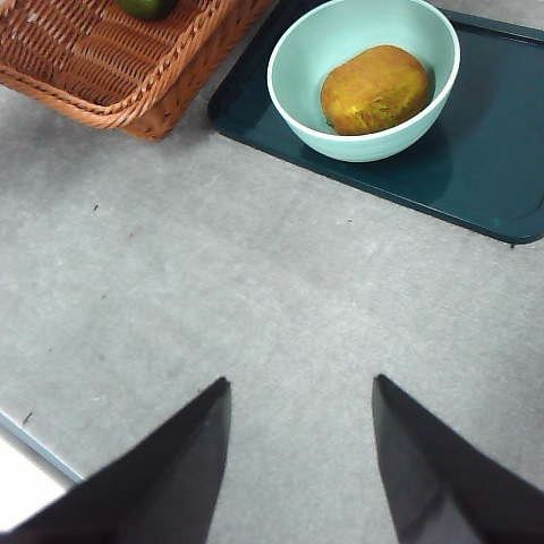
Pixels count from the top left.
How far are you from the dark tray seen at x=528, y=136? Measure from the fingertips. Give it in centimeters. Use a full sentence.
=> The straight-line distance between the gripper tips and the dark tray is 29.0 centimetres.
Depth reading at the bowl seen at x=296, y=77? Give it in centimeters. Tell me briefly.
=> The bowl is at a depth of 35.4 centimetres.
Tell me if the tool tip is pointed at the bowl with no more than 4 centimetres of miss. Yes or no?
=> No
